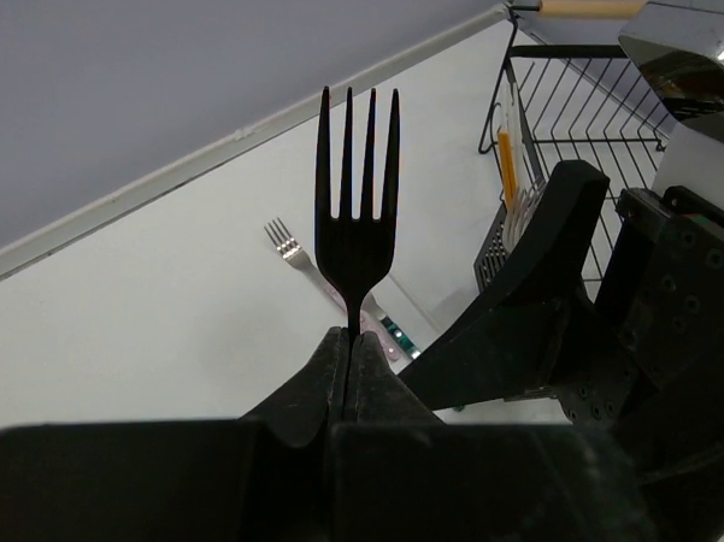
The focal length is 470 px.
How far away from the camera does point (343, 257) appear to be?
0.454ft

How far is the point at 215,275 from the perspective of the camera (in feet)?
1.767

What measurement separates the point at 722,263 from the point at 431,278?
43.3 cm

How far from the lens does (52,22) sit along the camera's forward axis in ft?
1.355

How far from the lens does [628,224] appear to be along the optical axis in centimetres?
16.3

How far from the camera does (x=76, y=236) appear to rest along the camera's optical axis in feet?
1.832

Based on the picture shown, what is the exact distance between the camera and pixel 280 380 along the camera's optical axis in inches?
19.18

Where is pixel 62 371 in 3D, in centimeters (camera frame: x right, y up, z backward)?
(-30.3, -10.2, -47.6)

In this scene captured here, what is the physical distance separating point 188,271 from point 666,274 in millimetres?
492

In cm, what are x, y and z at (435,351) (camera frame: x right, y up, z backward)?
(2.8, -3.1, -18.1)

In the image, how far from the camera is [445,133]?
2.181 ft

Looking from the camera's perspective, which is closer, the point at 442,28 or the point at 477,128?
the point at 477,128

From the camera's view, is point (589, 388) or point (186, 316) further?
point (186, 316)

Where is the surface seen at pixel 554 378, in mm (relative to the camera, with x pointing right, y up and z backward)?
(84, -47, -202)

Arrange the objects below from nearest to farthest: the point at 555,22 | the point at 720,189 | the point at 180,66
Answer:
the point at 720,189 → the point at 180,66 → the point at 555,22

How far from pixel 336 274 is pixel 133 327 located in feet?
1.435

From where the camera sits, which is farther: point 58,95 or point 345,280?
point 58,95

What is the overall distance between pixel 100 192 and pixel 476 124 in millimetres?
504

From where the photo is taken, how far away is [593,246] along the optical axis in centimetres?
59.0

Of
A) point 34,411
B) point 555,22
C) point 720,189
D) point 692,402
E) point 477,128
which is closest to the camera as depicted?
point 692,402

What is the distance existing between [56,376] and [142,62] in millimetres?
332

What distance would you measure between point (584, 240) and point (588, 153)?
1.896 feet

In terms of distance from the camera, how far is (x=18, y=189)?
50.8cm
